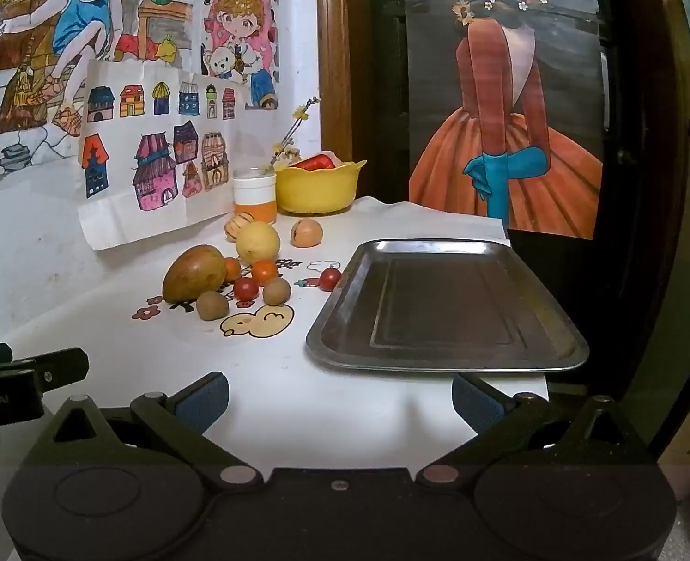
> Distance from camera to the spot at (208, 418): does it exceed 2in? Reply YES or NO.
YES.
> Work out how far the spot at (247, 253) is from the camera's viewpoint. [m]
It's roughly 0.408m from the lens.
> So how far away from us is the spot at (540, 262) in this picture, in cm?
Somewhere near 94.5cm.
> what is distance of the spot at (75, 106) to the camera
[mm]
286mm.
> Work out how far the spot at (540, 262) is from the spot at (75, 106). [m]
They're about 1.152m apart.
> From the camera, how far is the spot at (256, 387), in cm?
Depth: 21.5cm.
